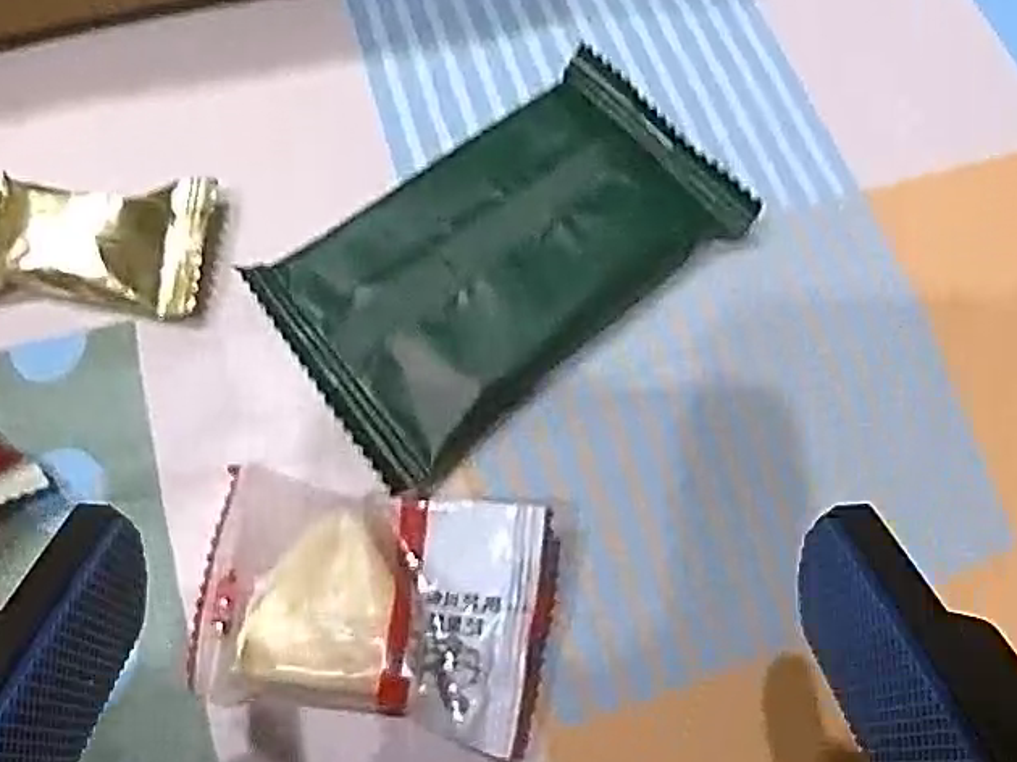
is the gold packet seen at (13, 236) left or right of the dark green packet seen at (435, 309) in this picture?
Left

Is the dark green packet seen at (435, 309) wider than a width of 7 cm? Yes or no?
No

